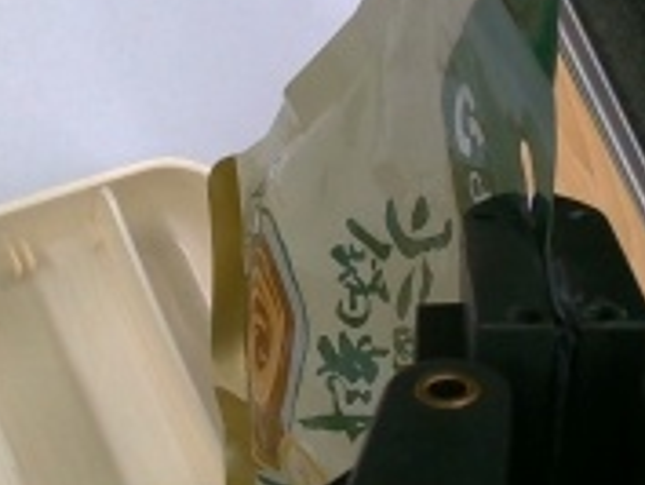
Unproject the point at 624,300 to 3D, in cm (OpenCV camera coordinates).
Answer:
(3.3, 0.6, 8.2)

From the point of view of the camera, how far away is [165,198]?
284 mm

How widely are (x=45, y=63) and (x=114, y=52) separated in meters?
0.03

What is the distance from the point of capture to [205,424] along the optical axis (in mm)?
294

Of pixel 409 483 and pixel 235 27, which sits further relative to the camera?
pixel 235 27

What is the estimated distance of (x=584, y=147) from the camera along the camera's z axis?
41.1cm

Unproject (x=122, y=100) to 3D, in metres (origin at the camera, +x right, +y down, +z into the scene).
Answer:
(-0.074, -0.054, 0.313)

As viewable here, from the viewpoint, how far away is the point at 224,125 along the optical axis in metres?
0.33

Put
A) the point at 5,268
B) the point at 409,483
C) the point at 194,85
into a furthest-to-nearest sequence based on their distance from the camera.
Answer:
the point at 194,85
the point at 5,268
the point at 409,483

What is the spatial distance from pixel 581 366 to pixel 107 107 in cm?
26.4

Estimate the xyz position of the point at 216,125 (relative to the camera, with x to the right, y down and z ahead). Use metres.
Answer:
(-0.040, -0.047, 0.324)

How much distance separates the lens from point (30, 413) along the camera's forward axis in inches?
11.01

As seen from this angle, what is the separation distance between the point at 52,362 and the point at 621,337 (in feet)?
0.79

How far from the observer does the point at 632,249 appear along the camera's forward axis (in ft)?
1.35

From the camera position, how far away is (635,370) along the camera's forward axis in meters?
0.08

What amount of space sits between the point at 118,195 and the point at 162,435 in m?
0.09

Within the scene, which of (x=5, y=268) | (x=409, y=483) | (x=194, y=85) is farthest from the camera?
(x=194, y=85)

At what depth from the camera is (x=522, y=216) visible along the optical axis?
10.1 cm

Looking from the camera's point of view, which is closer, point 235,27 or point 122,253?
point 122,253

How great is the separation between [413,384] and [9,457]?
0.23m

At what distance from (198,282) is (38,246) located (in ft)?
0.18

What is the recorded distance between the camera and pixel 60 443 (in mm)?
281
